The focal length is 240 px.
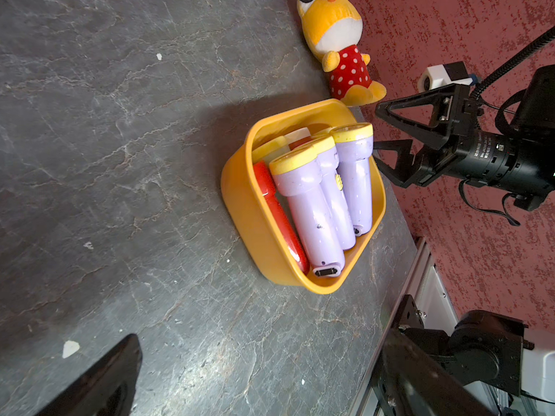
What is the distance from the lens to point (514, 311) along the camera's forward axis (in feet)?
1.923

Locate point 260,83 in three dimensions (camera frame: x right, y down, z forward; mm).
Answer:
(-24, -162, 338)

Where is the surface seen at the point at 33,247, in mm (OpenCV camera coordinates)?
(-151, 23, 141)

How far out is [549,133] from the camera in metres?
0.282

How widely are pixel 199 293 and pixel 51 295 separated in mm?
99

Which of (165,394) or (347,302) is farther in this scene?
(347,302)

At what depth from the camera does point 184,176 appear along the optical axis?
0.224 meters

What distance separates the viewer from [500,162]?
28.9 cm

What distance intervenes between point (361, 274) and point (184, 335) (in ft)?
0.955

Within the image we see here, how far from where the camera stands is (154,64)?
0.751ft

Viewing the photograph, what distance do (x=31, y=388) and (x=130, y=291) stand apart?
6.5 centimetres

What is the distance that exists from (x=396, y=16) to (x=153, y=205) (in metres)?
0.613

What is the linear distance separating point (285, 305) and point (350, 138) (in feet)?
0.614

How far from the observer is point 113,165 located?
18.3 centimetres

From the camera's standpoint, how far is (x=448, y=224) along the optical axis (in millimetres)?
605

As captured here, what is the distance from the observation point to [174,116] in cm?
23.1

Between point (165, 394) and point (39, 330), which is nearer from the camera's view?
point (39, 330)

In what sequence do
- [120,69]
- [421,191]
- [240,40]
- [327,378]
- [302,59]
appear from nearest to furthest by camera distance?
[120,69] < [327,378] < [240,40] < [302,59] < [421,191]

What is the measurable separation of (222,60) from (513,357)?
0.466 m

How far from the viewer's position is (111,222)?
17.4 centimetres

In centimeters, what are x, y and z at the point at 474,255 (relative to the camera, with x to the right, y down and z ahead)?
(45.3, 10.3, 59.6)

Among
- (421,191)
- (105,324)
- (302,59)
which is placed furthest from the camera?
(421,191)

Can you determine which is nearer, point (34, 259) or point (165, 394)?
point (34, 259)
